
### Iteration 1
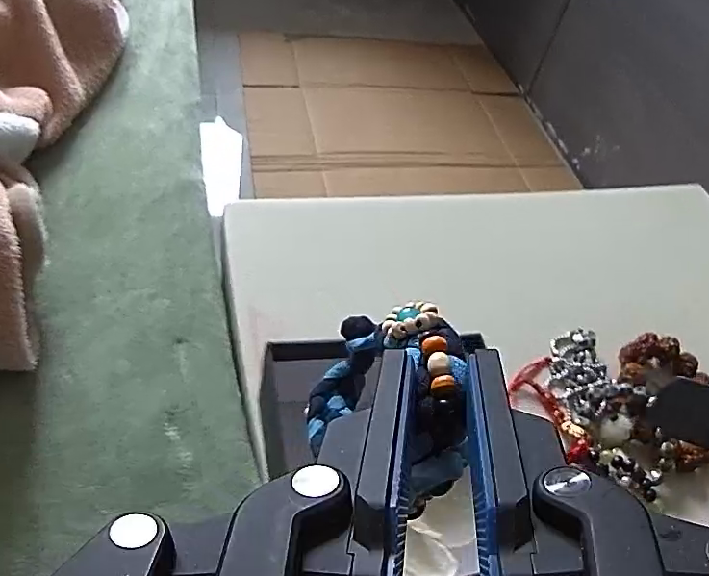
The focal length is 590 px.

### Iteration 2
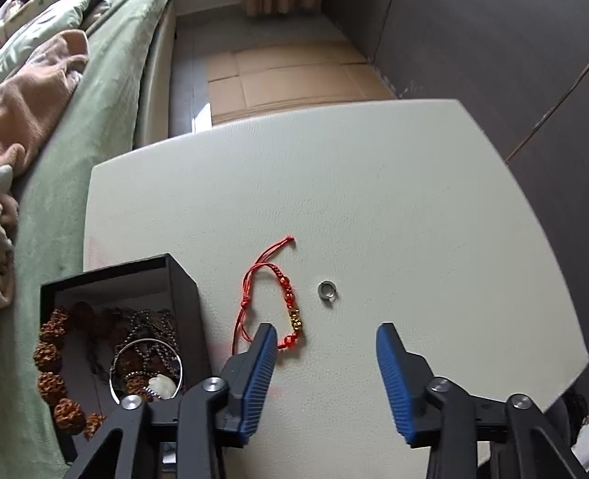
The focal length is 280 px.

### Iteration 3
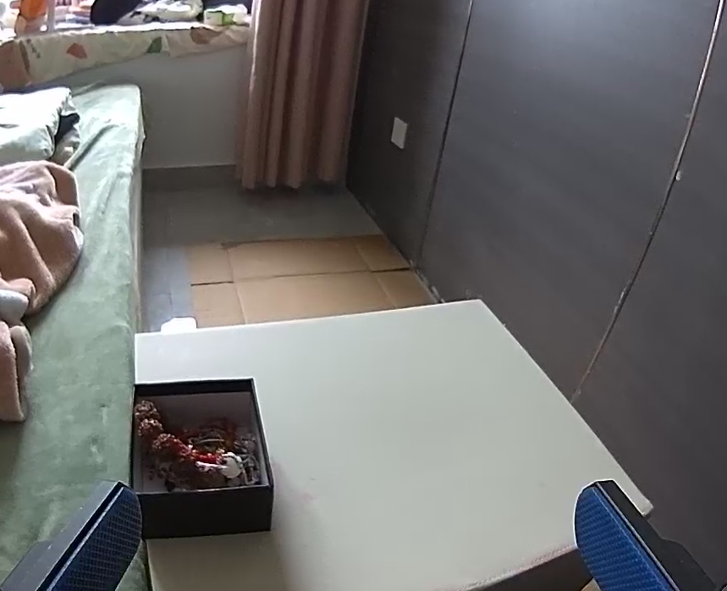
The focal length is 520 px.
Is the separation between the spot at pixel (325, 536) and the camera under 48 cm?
Yep

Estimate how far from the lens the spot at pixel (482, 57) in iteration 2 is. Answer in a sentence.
The spot at pixel (482, 57) in iteration 2 lies at roughly 50.5 cm from the camera.

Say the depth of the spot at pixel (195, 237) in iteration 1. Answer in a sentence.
The distance between the lens and the spot at pixel (195, 237) in iteration 1 is 36.2 cm.

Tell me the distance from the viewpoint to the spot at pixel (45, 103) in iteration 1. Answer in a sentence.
From where the picture was taken, the spot at pixel (45, 103) in iteration 1 is about 35.2 cm away.

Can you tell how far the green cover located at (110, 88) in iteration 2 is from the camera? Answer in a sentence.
The distance between the lens and the green cover located at (110, 88) in iteration 2 is 31.9 cm.

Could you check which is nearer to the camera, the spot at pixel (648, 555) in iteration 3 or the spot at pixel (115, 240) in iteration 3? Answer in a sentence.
When the spot at pixel (648, 555) in iteration 3 and the spot at pixel (115, 240) in iteration 3 are compared by distance to the camera, the closer is the spot at pixel (648, 555) in iteration 3.

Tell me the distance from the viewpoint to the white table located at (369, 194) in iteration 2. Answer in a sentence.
The range from the camera to the white table located at (369, 194) in iteration 2 is 22.9 cm.

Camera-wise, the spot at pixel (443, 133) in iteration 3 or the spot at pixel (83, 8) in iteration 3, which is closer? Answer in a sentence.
The nearer to the camera, of the spot at pixel (443, 133) in iteration 3 and the spot at pixel (83, 8) in iteration 3, is the spot at pixel (443, 133) in iteration 3.

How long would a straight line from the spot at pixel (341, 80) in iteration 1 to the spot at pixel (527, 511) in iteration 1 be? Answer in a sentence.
The direct distance between the spot at pixel (341, 80) in iteration 1 and the spot at pixel (527, 511) in iteration 1 works out to 130.4 cm.

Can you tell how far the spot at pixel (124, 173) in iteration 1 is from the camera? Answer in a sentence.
The distance between the lens and the spot at pixel (124, 173) in iteration 1 is 37.9 cm.

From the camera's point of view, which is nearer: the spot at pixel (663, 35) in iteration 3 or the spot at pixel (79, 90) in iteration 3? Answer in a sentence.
Comparing the spot at pixel (663, 35) in iteration 3 with the spot at pixel (79, 90) in iteration 3, the nearer to the camera is the spot at pixel (663, 35) in iteration 3.

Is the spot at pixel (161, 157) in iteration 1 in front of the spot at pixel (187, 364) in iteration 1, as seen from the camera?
Nope

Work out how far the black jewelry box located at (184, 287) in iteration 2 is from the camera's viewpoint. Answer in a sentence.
The depth of the black jewelry box located at (184, 287) in iteration 2 is 15.7 cm.

